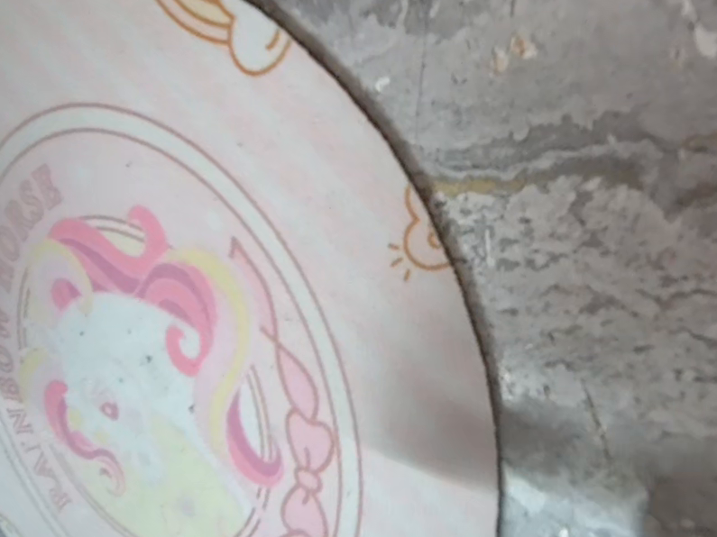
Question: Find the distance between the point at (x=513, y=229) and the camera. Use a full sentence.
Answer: Looking through the camera, the point at (x=513, y=229) is about 95 mm away.

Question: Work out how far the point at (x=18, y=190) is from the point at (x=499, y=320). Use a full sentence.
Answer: The estimated distance from the point at (x=499, y=320) to the point at (x=18, y=190) is 126 mm.

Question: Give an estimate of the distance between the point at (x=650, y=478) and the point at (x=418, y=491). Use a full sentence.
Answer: The distance from the point at (x=650, y=478) to the point at (x=418, y=491) is 45 mm.

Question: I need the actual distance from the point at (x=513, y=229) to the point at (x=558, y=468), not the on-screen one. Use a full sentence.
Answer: The distance from the point at (x=513, y=229) to the point at (x=558, y=468) is 40 mm.

